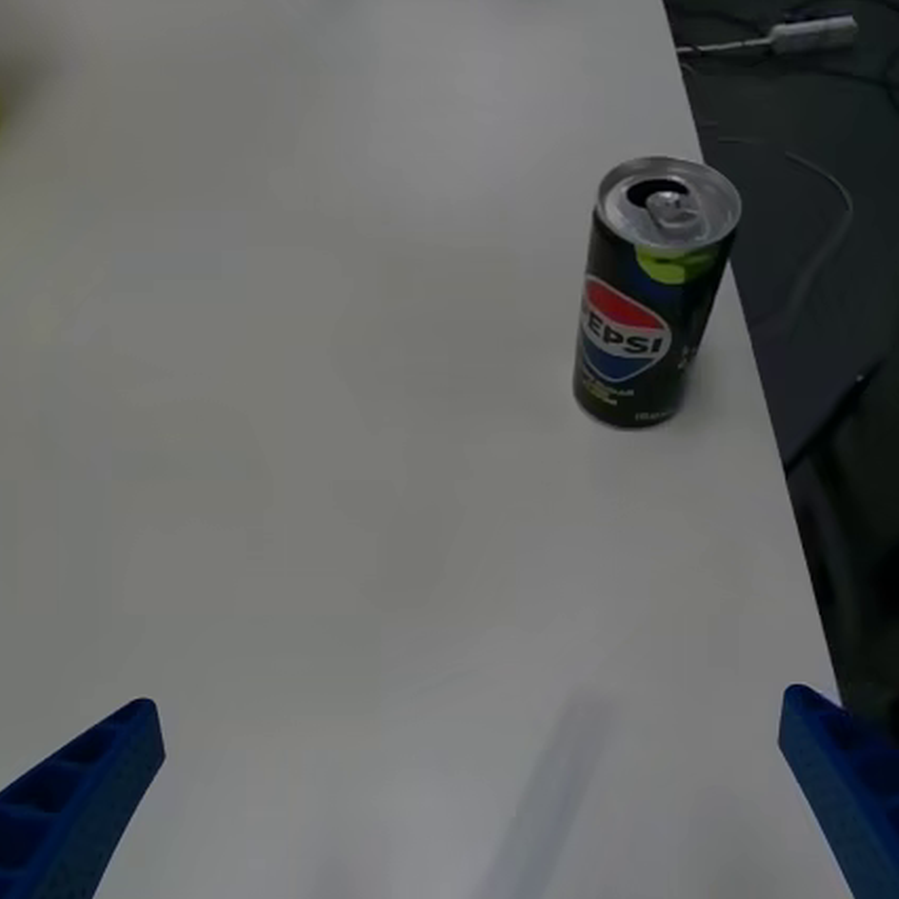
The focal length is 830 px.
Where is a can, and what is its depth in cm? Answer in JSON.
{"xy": [649, 295], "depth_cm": 30.1}
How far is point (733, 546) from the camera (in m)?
0.33
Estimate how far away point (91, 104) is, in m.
0.51
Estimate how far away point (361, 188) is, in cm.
46.5
